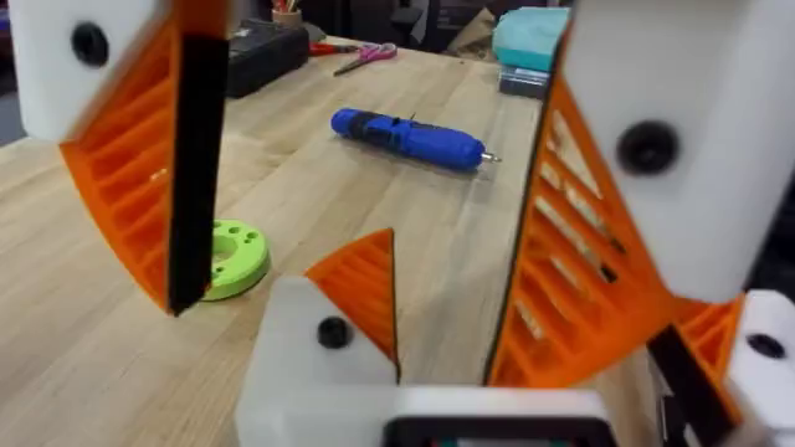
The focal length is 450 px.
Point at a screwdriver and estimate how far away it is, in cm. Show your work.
Pixel: (442, 147)
Endpoints: (331, 118), (501, 161)
Size in pixels = √((501 − 331)² + (161 − 118)²) = 175 px
Real size ≈ 23.1 cm
Depth = focal length × real size / size in pixels = 450 × 23.1 / 175 = 59.4 cm
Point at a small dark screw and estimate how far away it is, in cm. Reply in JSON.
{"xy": [336, 334], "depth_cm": 10.3}
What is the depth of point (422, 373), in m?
0.331
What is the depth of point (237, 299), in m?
0.374
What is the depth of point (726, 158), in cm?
9.7
